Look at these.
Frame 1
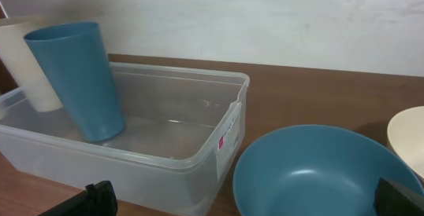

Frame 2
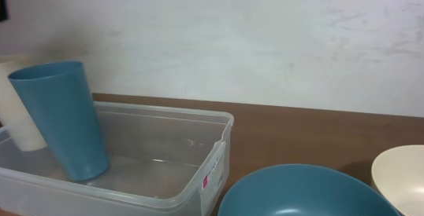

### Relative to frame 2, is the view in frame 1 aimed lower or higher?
lower

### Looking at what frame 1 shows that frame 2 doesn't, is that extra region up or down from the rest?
down

